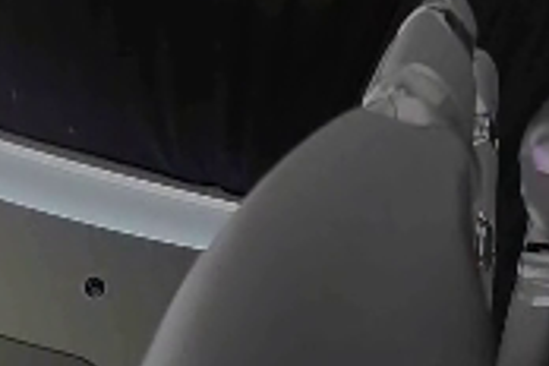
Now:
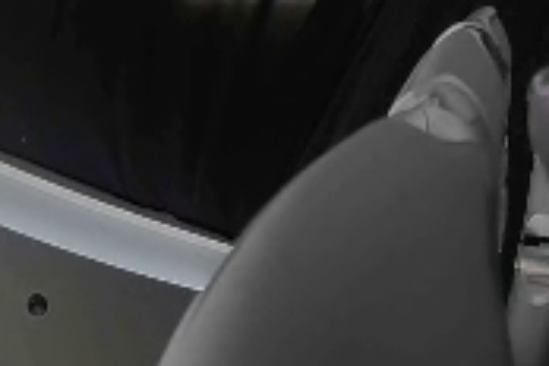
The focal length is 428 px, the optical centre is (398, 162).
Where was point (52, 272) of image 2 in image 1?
[107, 255]
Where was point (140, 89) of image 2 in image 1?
[183, 67]
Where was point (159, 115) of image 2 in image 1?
[204, 90]
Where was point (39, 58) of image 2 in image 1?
[81, 48]
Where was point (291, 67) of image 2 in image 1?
[334, 28]
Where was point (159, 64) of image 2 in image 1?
[201, 39]
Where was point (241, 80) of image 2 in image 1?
[284, 46]
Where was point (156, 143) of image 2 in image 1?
[202, 119]
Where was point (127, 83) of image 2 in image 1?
[170, 62]
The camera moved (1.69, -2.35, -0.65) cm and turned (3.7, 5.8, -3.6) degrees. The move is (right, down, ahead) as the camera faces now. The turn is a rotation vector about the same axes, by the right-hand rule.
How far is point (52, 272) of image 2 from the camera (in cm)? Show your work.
Same point in image 1: (107, 255)
Lens distortion: too large to triangulate
Depth by eye: about 106.0 cm
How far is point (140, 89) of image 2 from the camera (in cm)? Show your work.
Same point in image 1: (183, 67)
Lens distortion: too large to triangulate
Depth by eye: about 104.8 cm
